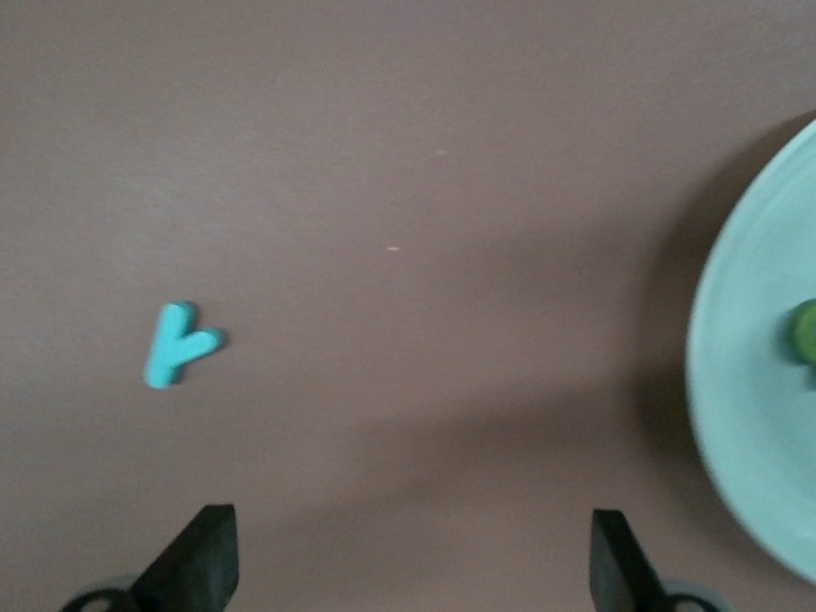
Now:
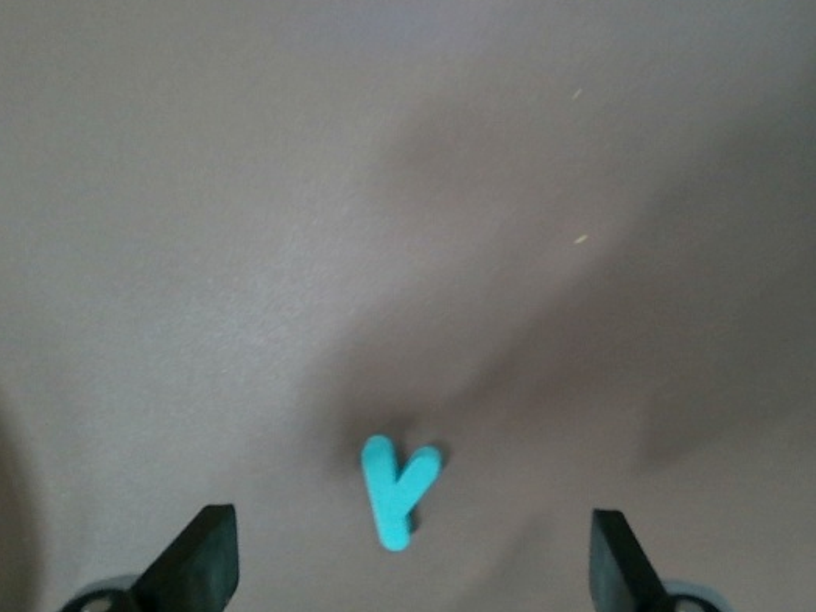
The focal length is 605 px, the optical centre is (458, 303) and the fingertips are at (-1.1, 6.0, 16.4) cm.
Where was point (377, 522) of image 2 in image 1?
[148, 360]
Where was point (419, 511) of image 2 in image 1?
[186, 370]
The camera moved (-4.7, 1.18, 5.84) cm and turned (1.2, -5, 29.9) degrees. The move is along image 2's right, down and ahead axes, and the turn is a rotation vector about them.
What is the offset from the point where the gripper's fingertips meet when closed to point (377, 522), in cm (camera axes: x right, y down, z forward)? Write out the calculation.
Match in image 1: (148, 360)
Lens distortion: small
Corrected for the turn = (148, 360) rotated by (-1.2, 5, -29.9) degrees = (278, 499)
Parallax in x = 278 - 377 = -99 px
Pixels from centre = 278 - 458 = -180 px
Depth = (focal length · move right - pixels from centre · move ahead) / parallax = (605 · (-4.7) - (-180) · 5.84) / (-99) = (-2843.5 - (-1051.2)) / (-99) = -1792.3 / (-99) = 18.1 cm
Right of the camera = (x - centre x) · depth / focal length = (377 - 458) · 18.1 / 605 = -2.4 cm
Down from the camera = (y - centre y) · depth / focal length = (522 - 303) · 18.1 / 605 = 6.6 cm
Offset = (right, down, depth) - fingertips = (-2.4, 6.6, 18.1) - (-1.1, 6.0, 16.4) = (-1.3, 0.6, 1.7) cm
Would closing now pinch that exact spot? no
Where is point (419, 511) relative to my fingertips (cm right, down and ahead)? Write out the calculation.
Match in image 1: (186, 370)
Lens distortion: small
Corrected for the turn = (186, 370) rotated by (-1.2, 5, -29.9) degrees = (314, 490)
Parallax in x = 314 - 419 = -105 px
Pixels from centre = 314 - 458 = -144 px
Depth = (focal length · move right - pixels from centre · move ahead) / parallax = (605 · (-4.7) - (-144) · 5.84) / (-105) = (-2843.5 - (-840.96)) / (-105) = -2002.54 / (-105) = 19.1 cm
Right of the camera = (x - centre x) · depth / focal length = (419 - 458) · 19.1 / 605 = -1.2 cm
Down from the camera = (y - centre y) · depth / focal length = (511 - 303) · 19.1 / 605 = 6.6 cm
Offset = (right, down, depth) - fingertips = (-1.2, 6.6, 19.1) - (-1.1, 6.0, 16.4) = (-0.1, 0.6, 2.7) cm
Would closing now pinch that exact spot? no
